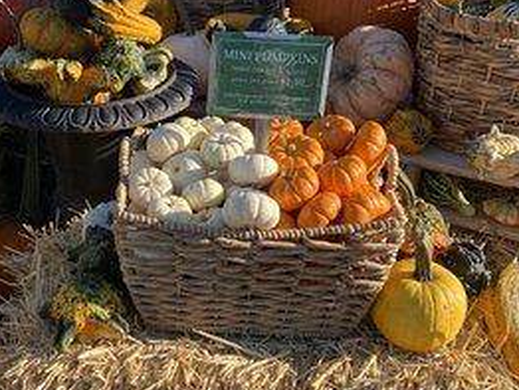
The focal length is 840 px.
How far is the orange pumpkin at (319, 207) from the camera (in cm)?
197.8
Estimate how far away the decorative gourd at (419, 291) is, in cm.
204.5
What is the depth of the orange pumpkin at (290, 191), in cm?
201.4
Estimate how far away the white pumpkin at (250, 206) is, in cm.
193.7
